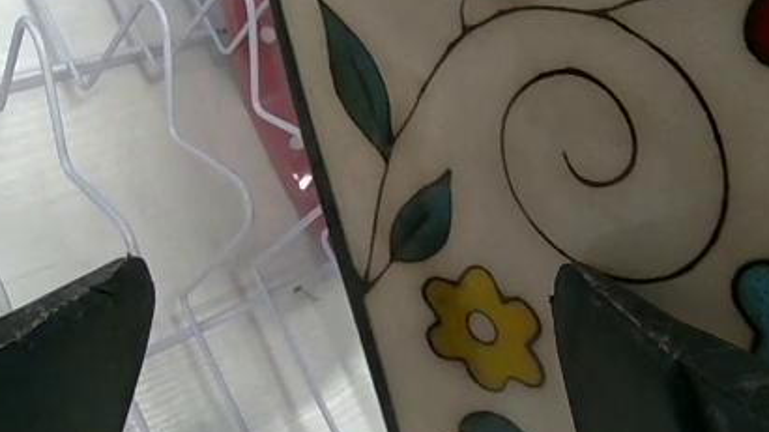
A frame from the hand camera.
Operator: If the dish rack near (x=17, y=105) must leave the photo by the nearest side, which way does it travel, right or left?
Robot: Left.
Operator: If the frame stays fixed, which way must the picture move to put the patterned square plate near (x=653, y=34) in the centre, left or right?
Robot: Left.
